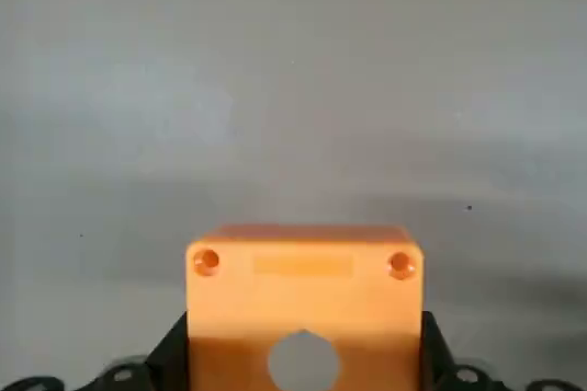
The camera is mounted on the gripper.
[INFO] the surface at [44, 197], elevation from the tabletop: 0 mm.
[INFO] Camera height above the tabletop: 322 mm.
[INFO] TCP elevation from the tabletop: 173 mm.
